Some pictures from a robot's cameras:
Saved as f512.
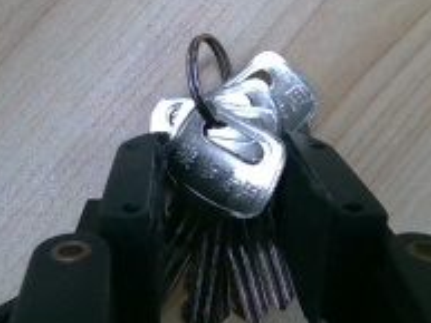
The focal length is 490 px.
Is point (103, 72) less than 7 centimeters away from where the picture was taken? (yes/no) No
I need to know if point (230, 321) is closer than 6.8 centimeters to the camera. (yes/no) No
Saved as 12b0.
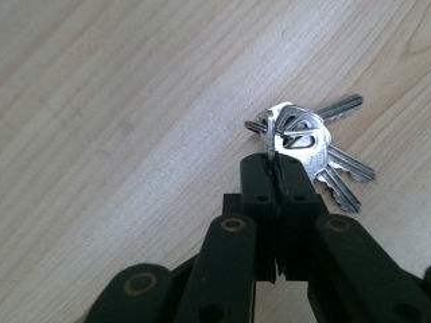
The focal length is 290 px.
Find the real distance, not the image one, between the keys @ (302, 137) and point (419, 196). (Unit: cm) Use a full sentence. Measured point to point, the keys @ (302, 137) and point (419, 196) are 6.6 centimeters apart.
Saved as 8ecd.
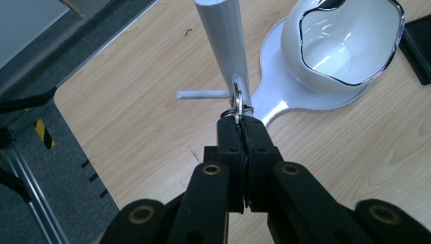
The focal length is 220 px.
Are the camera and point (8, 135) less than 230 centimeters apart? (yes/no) Yes
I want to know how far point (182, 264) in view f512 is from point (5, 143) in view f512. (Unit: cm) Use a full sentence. Point (5, 143) in view f512 lies at a distance from point (182, 264) in view f512 of about 5.1 centimeters.
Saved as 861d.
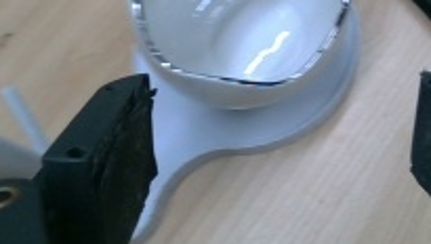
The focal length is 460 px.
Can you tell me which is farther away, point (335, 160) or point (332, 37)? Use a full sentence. Of point (335, 160) and point (332, 37), the more distant from the viewpoint is point (335, 160).
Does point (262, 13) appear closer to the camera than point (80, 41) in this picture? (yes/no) Yes
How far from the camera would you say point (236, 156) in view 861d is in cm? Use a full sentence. Looking through the camera, point (236, 156) in view 861d is about 31.7 centimeters away.
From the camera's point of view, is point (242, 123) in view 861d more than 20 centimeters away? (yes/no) Yes
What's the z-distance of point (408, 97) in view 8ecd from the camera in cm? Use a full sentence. Measured from the camera, point (408, 97) in view 8ecd is 30.9 centimeters away.
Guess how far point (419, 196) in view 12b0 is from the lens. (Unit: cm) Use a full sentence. The photo places point (419, 196) in view 12b0 at a depth of 12.3 centimeters.
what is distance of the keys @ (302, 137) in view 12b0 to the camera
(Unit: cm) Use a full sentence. The keys @ (302, 137) in view 12b0 is at a depth of 10.7 centimeters.
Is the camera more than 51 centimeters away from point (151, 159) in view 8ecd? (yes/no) No
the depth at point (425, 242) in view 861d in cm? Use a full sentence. Looking through the camera, point (425, 242) in view 861d is about 26.7 centimeters away.
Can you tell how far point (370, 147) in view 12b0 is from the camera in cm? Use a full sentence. The camera sees point (370, 147) in view 12b0 at a depth of 12.7 centimeters.
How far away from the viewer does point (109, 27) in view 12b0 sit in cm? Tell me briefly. Point (109, 27) in view 12b0 sits 14.4 centimeters from the camera.
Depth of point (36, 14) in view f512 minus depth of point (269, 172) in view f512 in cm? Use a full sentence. The range offset of point (36, 14) in view f512 beyond point (269, 172) in view f512 is 2.2 centimeters.
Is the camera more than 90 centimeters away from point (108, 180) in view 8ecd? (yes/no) No
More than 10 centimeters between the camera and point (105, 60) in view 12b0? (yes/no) Yes
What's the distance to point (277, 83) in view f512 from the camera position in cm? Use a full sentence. The distance between the camera and point (277, 83) in view f512 comes out to 9.6 centimeters.
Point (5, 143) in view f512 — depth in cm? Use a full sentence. The estimated depth of point (5, 143) in view f512 from the camera is 10.9 centimeters.
